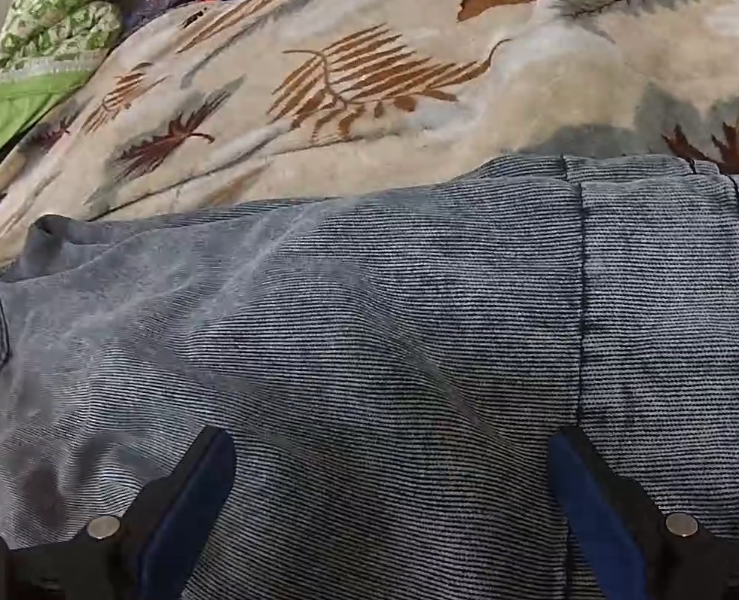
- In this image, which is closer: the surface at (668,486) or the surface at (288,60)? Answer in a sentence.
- The nearer one is the surface at (668,486).
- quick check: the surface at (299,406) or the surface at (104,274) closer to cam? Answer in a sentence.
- It looks like the surface at (299,406) is nearer.
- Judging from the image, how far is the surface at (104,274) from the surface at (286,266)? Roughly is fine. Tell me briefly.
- Around 13 centimeters.
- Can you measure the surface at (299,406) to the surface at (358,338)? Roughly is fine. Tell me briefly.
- 3 centimeters or so.
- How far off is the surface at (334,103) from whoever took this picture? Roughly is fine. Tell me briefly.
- Depth: 26 centimeters.
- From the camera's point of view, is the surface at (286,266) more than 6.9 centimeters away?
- yes
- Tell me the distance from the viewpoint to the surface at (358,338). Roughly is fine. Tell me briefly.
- 14 centimeters or so.
